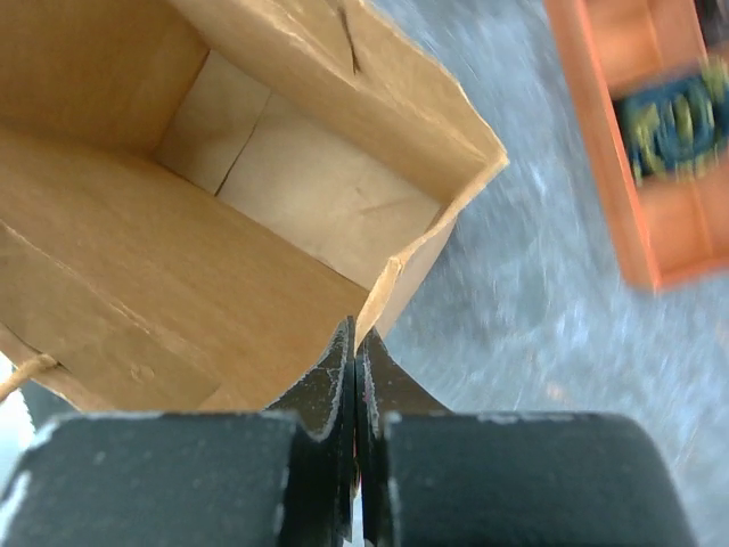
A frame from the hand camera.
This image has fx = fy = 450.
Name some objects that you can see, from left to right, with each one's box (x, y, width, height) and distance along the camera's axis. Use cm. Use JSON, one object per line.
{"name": "orange plastic tray", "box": [544, 0, 185, 289], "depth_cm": 41.5}
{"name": "blue and yellow cord", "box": [615, 58, 114, 128], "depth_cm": 36.2}

